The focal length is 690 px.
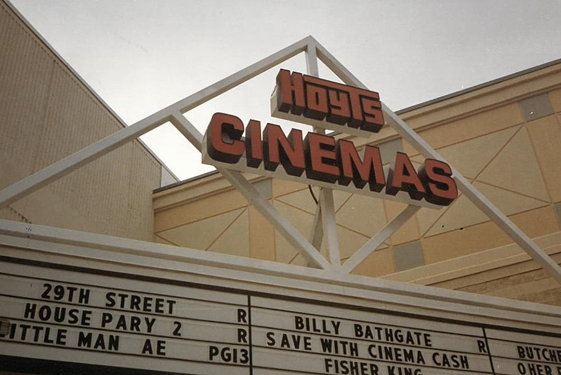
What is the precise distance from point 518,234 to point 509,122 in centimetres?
375

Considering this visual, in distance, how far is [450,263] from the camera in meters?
10.2

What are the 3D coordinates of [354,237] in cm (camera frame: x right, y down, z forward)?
(121, 82, 1139)

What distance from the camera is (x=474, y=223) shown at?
34.6 ft

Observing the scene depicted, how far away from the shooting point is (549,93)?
10.8 metres

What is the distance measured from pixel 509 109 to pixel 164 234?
21.0 feet

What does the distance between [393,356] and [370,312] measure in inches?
17.4

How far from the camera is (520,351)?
6797 millimetres

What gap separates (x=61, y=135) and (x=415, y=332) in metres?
6.54

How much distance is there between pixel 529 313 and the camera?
23.3 feet

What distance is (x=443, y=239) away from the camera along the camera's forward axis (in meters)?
10.6

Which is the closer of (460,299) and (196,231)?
(460,299)

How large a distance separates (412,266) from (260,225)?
9.30 feet

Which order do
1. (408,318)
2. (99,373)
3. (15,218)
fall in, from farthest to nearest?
(15,218) > (408,318) > (99,373)

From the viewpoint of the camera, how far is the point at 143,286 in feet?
18.1

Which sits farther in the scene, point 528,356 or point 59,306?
point 528,356

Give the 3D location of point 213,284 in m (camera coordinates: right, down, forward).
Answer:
(-0.56, 0.82, 5.80)

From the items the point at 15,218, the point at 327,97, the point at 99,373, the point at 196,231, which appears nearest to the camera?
the point at 99,373

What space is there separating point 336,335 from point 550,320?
8.38 ft

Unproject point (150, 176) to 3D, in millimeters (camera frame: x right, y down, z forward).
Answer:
(-2470, -201, 13094)

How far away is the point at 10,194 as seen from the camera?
5660mm

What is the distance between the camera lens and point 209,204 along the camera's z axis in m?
12.6

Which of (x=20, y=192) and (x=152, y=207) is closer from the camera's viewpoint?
(x=20, y=192)
